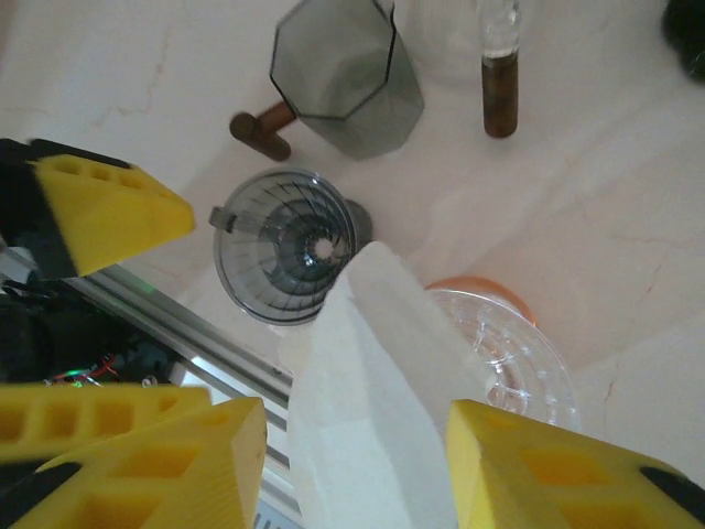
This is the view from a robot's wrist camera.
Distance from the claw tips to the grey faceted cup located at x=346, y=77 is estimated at 32.9 cm.
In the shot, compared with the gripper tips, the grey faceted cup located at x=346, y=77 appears higher.
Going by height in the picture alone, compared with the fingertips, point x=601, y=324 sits higher.
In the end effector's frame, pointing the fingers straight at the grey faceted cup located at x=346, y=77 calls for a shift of 0.8 cm to the left and 5.0 cm up.
